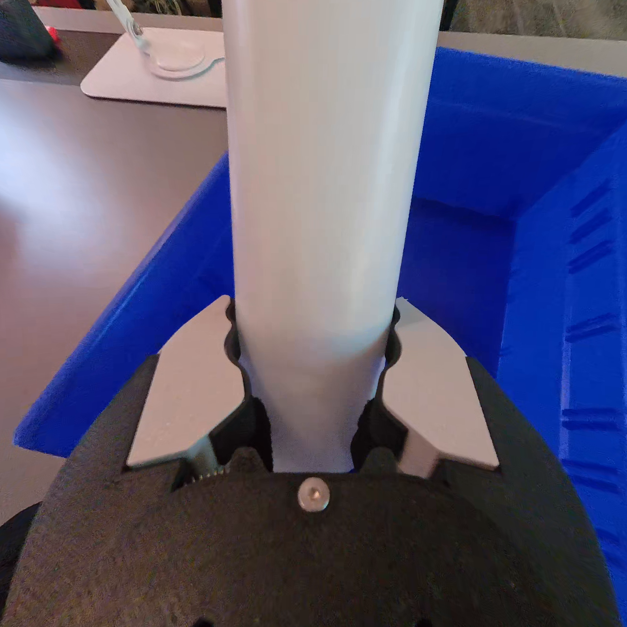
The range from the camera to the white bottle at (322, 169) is 7.1cm.
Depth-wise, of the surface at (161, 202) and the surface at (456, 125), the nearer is the surface at (456, 125).
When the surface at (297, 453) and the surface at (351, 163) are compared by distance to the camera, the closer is the surface at (351, 163).
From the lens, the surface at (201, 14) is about 177.4cm away.
